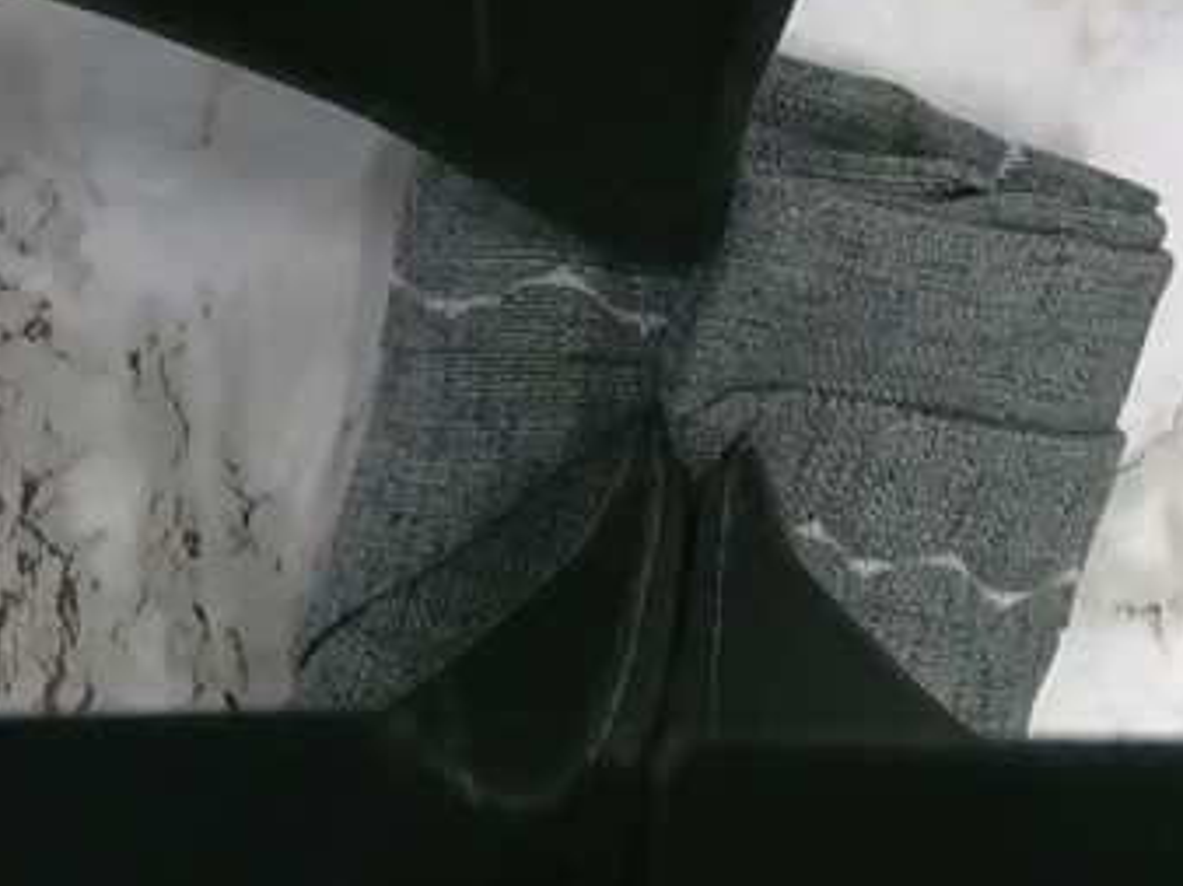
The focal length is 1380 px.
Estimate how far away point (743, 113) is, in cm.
12.6
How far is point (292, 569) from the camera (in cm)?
16.1
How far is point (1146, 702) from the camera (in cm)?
20.1
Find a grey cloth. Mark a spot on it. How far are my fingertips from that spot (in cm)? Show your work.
Where the fingertips would meet: pixel (702, 480), depth: about 14.9 cm
Grey cloth: pixel (918, 309), depth: about 15.6 cm
Forward = object depth - fingertip depth = 15.6 - 14.9 = 0.7 cm
Right of the fingertips: about 2.4 cm
Down from the fingertips: about -1.8 cm
Total distance = sqrt(forward^2 + right^2 + down^2) = sqrt(0.7^2 + 2.4^2 + (-1.8)^2) = 3.1 cm
